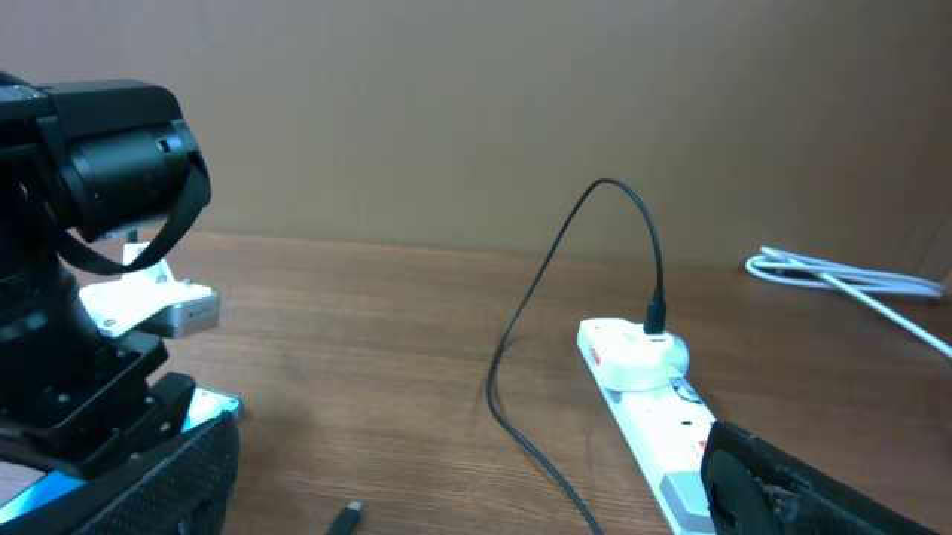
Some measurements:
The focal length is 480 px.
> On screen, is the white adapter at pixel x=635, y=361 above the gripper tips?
yes
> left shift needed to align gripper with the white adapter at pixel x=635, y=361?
no
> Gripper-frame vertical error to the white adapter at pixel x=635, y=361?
down by 5.5in
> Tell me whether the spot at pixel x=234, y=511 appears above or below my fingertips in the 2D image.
below
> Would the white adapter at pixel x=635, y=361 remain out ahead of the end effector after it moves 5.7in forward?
yes
